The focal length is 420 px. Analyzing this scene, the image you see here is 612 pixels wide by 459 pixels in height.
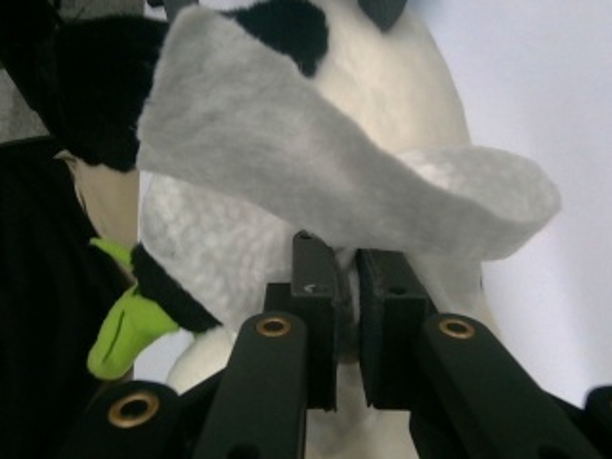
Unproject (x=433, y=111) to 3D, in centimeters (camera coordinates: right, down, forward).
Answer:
(3.4, -3.1, 11.0)

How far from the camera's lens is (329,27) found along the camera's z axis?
0.117m

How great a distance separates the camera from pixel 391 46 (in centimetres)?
12.6

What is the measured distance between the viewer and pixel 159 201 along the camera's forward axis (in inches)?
3.87

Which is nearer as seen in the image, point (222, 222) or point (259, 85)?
point (259, 85)

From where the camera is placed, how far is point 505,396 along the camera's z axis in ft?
0.179

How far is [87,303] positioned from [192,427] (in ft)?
1.016

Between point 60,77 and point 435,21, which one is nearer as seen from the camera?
point 60,77

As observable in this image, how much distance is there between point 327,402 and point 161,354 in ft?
0.542

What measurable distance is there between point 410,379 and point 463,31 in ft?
0.954

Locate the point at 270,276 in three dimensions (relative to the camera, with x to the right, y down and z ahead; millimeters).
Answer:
(-9, 12, 104)

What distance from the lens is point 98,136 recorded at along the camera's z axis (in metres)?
0.117

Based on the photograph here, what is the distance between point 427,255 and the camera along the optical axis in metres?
0.110

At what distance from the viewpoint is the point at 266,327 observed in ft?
0.239

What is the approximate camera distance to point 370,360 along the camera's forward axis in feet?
0.273

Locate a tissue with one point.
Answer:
(333,180)

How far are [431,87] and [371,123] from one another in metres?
0.031

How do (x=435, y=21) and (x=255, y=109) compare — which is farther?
(x=435, y=21)
